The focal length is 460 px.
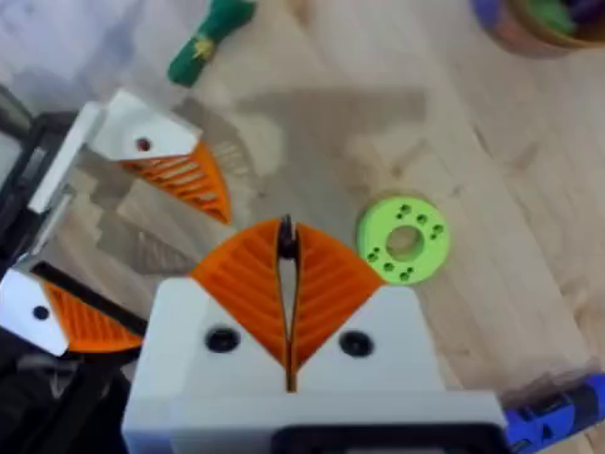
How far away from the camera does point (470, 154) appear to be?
456mm

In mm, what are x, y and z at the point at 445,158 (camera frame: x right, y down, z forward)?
(138, -67, 456)

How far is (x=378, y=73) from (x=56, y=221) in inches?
11.96

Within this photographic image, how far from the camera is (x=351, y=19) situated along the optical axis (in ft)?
1.372

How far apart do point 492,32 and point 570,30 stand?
6.1 cm

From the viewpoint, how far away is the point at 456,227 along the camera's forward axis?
1.561 feet

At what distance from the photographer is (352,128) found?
444mm

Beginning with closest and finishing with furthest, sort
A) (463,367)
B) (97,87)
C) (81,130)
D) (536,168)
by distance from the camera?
(81,130)
(97,87)
(536,168)
(463,367)

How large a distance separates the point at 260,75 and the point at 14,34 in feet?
0.749

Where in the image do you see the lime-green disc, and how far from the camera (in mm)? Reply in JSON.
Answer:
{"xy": [403, 237], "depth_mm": 475}

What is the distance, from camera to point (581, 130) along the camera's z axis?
1.497ft

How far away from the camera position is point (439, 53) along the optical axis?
43.0 cm

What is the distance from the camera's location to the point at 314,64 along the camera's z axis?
1.399 feet

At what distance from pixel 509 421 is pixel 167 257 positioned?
15.86 inches

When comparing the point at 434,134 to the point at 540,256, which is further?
the point at 540,256

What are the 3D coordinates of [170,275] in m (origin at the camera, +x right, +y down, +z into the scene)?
(-0.138, 0.051, 0.475)

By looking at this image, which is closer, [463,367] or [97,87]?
[97,87]

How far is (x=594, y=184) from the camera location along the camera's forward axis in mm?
471
